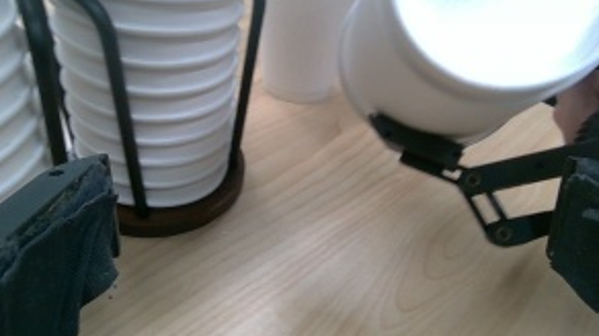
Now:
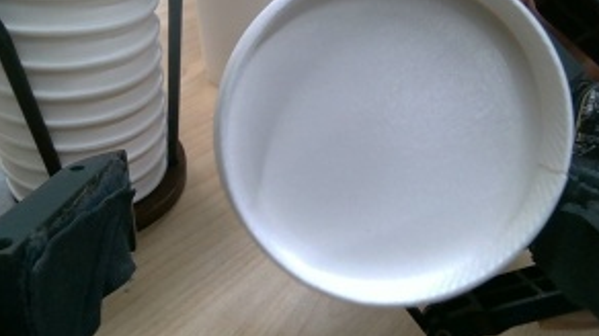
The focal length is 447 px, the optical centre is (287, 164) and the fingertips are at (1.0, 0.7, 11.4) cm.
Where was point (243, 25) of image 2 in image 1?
[306, 39]
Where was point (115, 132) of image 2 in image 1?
[191, 130]
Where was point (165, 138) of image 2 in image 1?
[230, 140]
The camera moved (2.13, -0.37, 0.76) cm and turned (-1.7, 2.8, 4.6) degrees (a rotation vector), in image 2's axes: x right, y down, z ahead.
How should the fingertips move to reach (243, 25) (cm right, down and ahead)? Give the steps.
Same point in image 1: (306, 39)
Lens distortion: small
Without the rotation = (306, 39) rotated by (1.7, -2.8, -4.6) degrees = (274, 24)
Shift in x = 274 − 243 = 31 px
Pixels from centre = 274 − 287 = -13 px
Depth = (focal length × move right − pixels from centre × move ahead) ÷ shift = (447 × 2.13 − (-13) × 0.76) ÷ 31 = (952.11 − (-9.88)) ÷ 31 = 961.99 ÷ 31 = 31.0 cm
Right of the camera = (x − centre x) × depth ÷ focal length = (243 − 287) × 31.0 ÷ 447 = -3.1 cm
Down from the camera = (y − centre y) × depth ÷ focal length = (25 − 164) × 31.0 ÷ 447 = -9.6 cm
From the fingertips = (right, down, depth) − fingertips = (-3.1, -9.6, 31.0) − (1.0, 0.7, 11.4) = (-4.1, -10.3, 19.6) cm
Between the fingers? no
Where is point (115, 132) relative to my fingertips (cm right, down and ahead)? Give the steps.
Same point in image 1: (191, 130)
Lens distortion: small
Without the rotation = (191, 130) rotated by (1.7, -2.8, -4.6) degrees = (165, 125)
Shift in x = 165 − 115 = 50 px
Pixels from centre = 165 − 287 = -122 px
Depth = (focal length × move right − pixels from centre × move ahead) ÷ shift = (447 × 2.13 − (-122) × 0.76) ÷ 50 = (952.11 − (-92.72)) ÷ 50 = 1044.83 ÷ 50 = 20.9 cm
Right of the camera = (x − centre x) × depth ÷ focal length = (115 − 287) × 20.9 ÷ 447 = -8.0 cm
Down from the camera = (y − centre y) × depth ÷ focal length = (132 − 164) × 20.9 ÷ 447 = -1.5 cm
From the fingertips = (right, down, depth) − fingertips = (-8.0, -1.5, 20.9) − (1.0, 0.7, 11.4) = (-9.0, -2.2, 9.5) cm
Between the fingers? no
